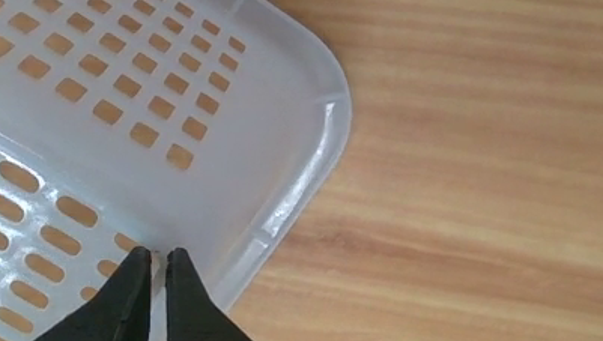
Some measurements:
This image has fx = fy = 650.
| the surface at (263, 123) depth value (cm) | 20.4 |
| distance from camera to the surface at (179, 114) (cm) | 16.9 |
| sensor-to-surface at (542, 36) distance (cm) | 23.4 |
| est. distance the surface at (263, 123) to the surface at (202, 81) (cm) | 2.6 |
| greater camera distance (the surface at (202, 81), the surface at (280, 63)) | surface at (280, 63) |
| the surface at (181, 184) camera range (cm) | 15.3 |
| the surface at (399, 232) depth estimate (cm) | 26.1 |
